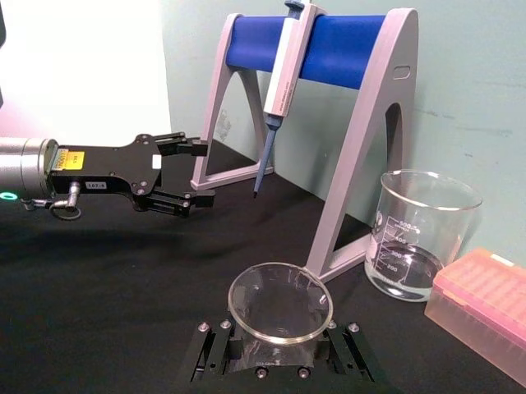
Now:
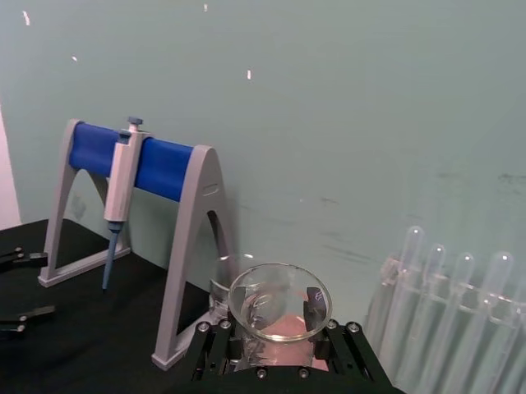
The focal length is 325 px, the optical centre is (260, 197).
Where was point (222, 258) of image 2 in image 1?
[394, 173]
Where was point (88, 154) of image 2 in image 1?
[246, 49]
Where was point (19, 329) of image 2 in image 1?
[184, 205]
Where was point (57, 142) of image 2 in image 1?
[209, 59]
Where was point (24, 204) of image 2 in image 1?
[176, 127]
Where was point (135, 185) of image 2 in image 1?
[300, 76]
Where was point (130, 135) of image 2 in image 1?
[303, 6]
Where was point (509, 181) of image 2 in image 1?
out of view
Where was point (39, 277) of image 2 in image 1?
[192, 181]
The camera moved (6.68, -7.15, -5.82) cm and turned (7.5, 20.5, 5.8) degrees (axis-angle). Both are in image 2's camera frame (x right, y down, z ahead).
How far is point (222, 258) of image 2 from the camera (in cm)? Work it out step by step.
Same point in image 1: (394, 173)
Lens distortion: small
Corrected for the turn = (394, 173) rotated by (-7.5, -20.5, -5.8) degrees = (270, 209)
Parallax in y = 209 - 258 = -49 px
Pixels from centre = 209 - 197 = 12 px
Depth = (focal length * move down - pixels from centre * move ahead) / parallax = (325 * (-7.15) - 12 * (-5.82)) / (-49) = (-2323.75 - (-69.84)) / (-49) = -2253.91 / (-49) = 46.0 cm
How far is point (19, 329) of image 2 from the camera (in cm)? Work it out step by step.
Same point in image 1: (184, 205)
Lens distortion: small
Corrected for the turn = (184, 205) rotated by (-7.5, -20.5, -5.8) degrees = (45, 269)
Parallax in y = 269 - 329 = -60 px
Pixels from centre = 269 - 197 = 72 px
Depth = (focal length * move down - pixels from centre * move ahead) / parallax = (325 * (-7.15) - 72 * (-5.82)) / (-60) = (-2323.75 - (-419.04)) / (-60) = -1904.71 / (-60) = 31.7 cm
